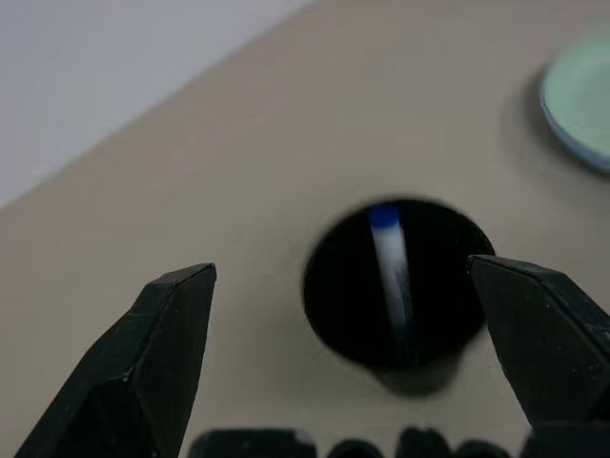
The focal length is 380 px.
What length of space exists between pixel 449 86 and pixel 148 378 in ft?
1.393

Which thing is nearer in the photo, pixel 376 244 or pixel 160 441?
pixel 160 441

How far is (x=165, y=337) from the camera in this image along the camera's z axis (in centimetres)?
6.9

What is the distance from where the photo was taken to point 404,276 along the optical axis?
7.50 inches

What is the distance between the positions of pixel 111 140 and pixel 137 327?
0.573m

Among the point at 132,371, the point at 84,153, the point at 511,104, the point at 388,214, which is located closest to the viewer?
the point at 132,371

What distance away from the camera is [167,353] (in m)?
0.070

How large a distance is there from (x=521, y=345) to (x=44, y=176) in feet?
2.035

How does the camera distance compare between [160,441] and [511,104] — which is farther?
[511,104]

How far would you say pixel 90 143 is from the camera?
53.2 centimetres

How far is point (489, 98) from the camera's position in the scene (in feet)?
1.221

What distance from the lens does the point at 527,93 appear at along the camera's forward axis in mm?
360

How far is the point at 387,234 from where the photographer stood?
0.196 metres

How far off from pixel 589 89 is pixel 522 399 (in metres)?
0.360

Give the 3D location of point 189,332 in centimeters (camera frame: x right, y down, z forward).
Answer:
(-2.5, 2.2, 8.2)

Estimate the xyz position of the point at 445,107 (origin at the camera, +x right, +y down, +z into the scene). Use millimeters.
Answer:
(145, -127, 385)

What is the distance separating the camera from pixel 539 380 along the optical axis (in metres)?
0.075

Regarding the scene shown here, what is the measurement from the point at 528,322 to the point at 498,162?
0.289 metres

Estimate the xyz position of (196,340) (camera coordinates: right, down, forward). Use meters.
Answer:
(-0.025, 0.026, 0.088)

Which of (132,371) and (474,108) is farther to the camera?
(474,108)

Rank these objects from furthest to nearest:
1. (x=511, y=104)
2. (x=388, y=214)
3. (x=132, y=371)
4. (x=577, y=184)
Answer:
(x=511, y=104), (x=577, y=184), (x=388, y=214), (x=132, y=371)

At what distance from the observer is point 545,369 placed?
7.3cm
